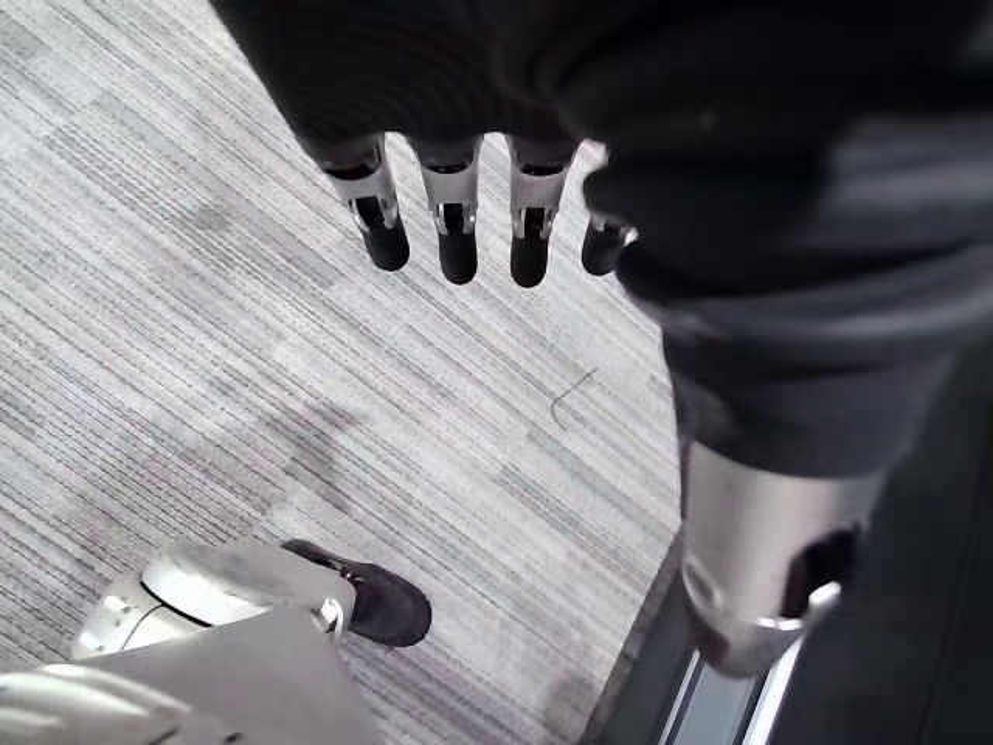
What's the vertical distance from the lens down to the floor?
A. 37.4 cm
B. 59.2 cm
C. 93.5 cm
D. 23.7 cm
B. 59.2 cm
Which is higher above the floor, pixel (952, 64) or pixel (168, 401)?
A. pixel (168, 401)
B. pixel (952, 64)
B. pixel (952, 64)
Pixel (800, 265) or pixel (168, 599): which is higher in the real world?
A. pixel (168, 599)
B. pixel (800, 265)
B. pixel (800, 265)
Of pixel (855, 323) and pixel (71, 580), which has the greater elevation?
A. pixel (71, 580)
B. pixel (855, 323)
B. pixel (855, 323)
